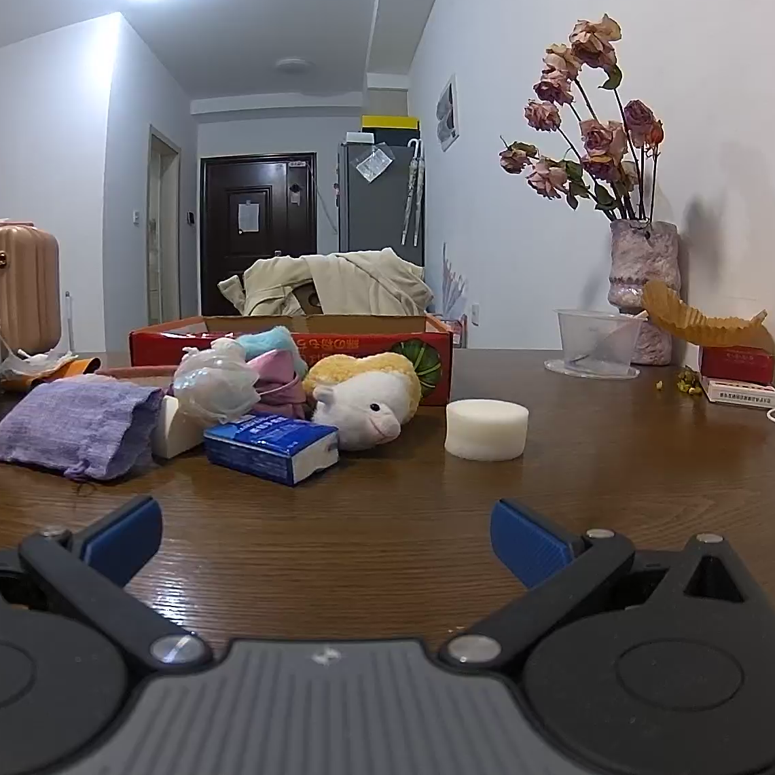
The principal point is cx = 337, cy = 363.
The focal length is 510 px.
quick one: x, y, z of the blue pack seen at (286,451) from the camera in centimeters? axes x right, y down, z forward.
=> (-2.6, 4.0, 29.6)
